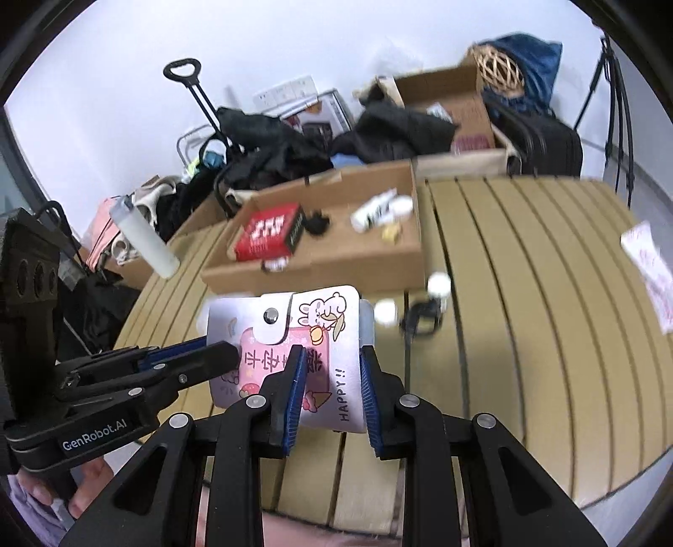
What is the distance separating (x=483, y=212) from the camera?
34.4 cm

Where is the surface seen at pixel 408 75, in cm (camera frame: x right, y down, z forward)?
(16.1, -44.5, 39.6)

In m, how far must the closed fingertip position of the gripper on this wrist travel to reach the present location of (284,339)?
0.028

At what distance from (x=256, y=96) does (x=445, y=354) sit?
1.072 metres

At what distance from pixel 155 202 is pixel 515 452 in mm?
934

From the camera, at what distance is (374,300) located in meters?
0.309

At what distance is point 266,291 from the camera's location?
0.348m

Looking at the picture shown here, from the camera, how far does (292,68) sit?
2.277 ft

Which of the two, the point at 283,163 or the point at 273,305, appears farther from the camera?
the point at 283,163

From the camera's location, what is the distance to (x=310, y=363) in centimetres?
12.2

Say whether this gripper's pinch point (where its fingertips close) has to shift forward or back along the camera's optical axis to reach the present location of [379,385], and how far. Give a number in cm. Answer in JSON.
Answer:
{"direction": "back", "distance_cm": 4.2}

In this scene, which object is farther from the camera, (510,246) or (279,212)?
(279,212)

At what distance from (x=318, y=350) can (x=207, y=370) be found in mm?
62

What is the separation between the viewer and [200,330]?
12.92 inches

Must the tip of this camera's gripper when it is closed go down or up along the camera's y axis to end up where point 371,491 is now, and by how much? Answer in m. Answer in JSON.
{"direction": "down", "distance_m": 0.148}

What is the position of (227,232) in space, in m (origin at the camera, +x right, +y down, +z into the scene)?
(-0.182, -0.093, 0.418)

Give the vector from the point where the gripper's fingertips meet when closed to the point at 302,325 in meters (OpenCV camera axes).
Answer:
(-0.016, -0.016, 0.002)

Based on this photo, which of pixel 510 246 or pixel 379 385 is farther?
pixel 510 246

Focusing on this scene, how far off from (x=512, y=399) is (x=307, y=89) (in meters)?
1.052

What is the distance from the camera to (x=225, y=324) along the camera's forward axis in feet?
0.501

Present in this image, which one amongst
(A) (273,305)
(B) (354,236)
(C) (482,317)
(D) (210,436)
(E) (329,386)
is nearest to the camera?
(D) (210,436)

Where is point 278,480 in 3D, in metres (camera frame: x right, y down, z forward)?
(-0.054, 0.196, 0.203)

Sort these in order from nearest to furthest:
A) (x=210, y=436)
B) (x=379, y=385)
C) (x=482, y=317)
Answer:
(x=210, y=436)
(x=379, y=385)
(x=482, y=317)

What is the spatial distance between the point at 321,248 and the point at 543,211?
1.246 feet

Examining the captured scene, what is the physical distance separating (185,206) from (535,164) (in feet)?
3.109

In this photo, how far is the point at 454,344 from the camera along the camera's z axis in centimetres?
24.3

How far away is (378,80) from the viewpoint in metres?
0.512
